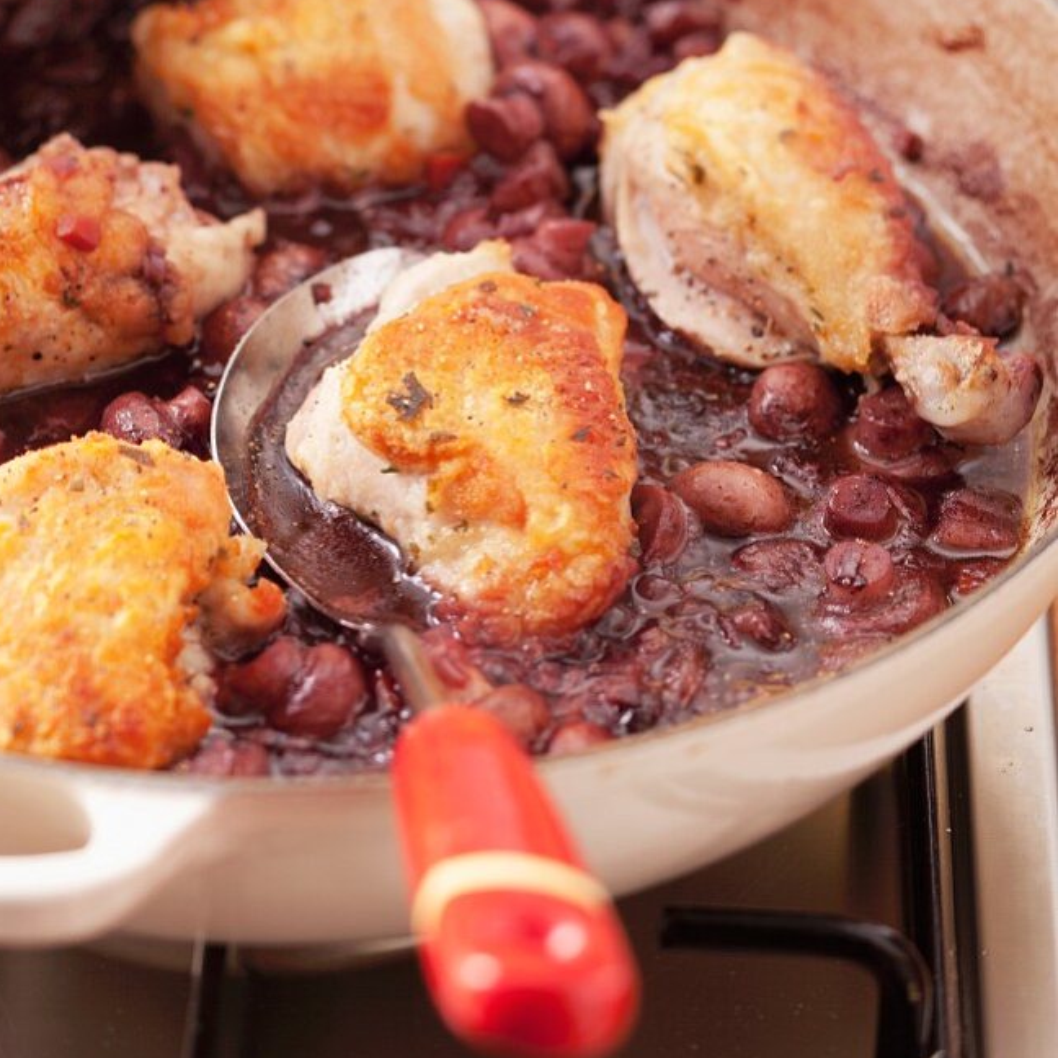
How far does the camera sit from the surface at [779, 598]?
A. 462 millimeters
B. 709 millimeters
B

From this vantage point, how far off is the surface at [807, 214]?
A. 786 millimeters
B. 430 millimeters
A

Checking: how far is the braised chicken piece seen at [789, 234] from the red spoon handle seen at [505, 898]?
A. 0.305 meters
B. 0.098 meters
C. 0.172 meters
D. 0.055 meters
A

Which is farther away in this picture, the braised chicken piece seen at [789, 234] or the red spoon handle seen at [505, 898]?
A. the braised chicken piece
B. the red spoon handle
A

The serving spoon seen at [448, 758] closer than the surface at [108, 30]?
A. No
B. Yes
B

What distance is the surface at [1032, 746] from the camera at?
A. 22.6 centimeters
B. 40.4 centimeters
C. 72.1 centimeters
C

